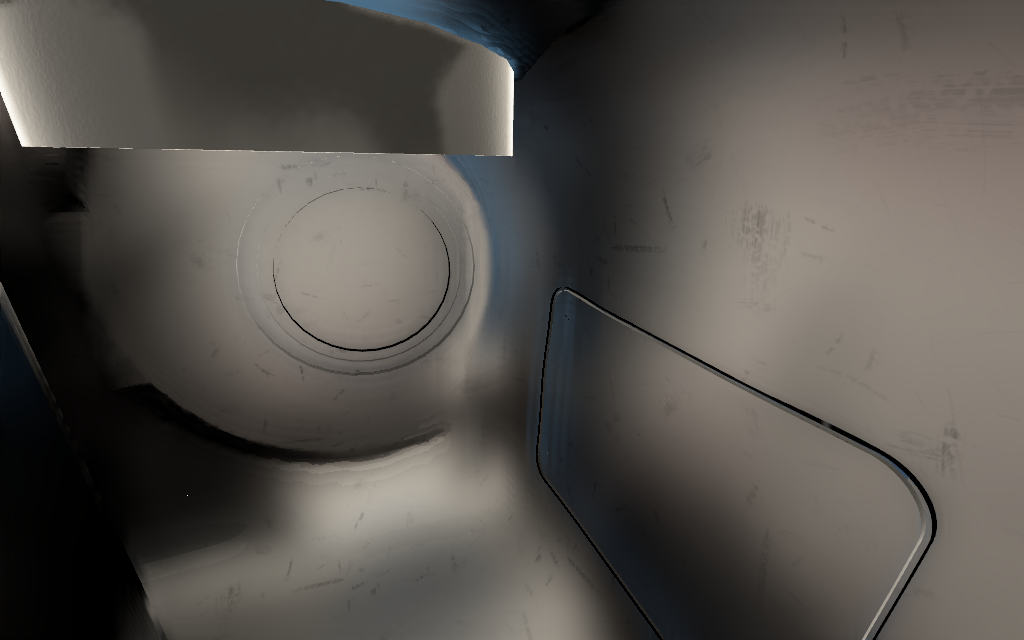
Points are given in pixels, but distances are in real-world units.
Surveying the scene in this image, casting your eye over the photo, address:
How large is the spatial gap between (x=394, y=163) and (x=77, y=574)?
21.4 centimetres

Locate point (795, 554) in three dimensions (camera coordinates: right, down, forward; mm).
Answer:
(78, 65, 113)

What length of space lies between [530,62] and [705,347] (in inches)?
3.85

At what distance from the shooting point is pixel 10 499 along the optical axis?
0.407 ft

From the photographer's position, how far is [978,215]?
6.6 cm

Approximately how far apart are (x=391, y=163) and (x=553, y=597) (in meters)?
0.250

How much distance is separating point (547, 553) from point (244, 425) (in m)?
0.191

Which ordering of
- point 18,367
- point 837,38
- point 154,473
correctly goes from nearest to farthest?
1. point 837,38
2. point 18,367
3. point 154,473

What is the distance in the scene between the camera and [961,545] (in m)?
0.081

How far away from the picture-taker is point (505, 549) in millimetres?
253

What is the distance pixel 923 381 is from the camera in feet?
0.270

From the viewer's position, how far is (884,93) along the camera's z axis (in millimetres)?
66

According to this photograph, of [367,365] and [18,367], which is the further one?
[367,365]

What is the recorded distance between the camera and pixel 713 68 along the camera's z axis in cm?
8.4

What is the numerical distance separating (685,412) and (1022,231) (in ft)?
0.306

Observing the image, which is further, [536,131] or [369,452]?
[369,452]

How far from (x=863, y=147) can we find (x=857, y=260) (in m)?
0.024

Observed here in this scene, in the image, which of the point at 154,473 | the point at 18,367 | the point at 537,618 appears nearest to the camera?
the point at 18,367

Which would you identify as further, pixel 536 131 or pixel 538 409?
pixel 538 409

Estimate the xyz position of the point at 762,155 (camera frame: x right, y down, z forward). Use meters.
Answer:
(0.057, -0.037, 0.093)

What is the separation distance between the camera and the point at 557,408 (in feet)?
0.744

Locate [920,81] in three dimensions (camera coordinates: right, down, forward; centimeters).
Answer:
(6.1, -3.6, 6.1)

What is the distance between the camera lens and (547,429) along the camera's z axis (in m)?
0.240
